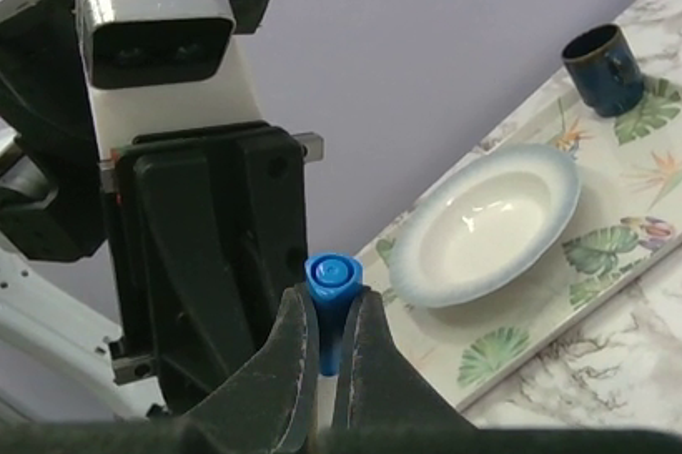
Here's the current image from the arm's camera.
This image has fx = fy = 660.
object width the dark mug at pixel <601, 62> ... 60 millimetres
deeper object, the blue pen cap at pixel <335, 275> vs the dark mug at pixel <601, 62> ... the dark mug
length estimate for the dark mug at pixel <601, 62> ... 93 millimetres
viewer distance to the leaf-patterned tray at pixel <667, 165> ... 584 millimetres
